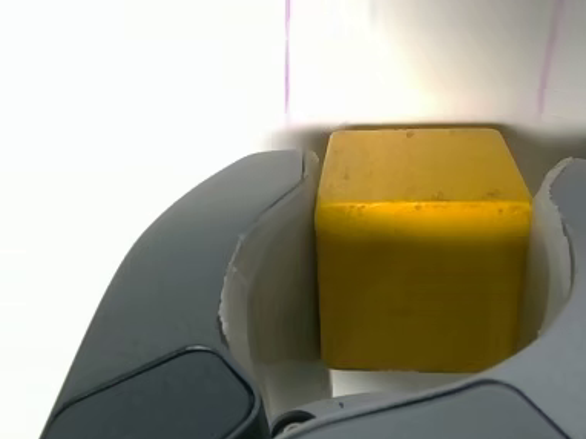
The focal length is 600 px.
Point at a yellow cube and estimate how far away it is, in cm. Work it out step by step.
Position in the image: (424, 211)
Edges: (318, 250), (525, 250)
Apparent size = 525 − 318 = 207 px
True size ≈ 3.7 cm
Distance from the camera = focal length × true size ÷ apparent size = 600 × 3.7 ÷ 207 = 10.7 cm
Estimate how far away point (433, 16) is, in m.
0.14
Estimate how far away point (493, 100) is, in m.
0.15
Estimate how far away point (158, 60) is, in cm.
15.3
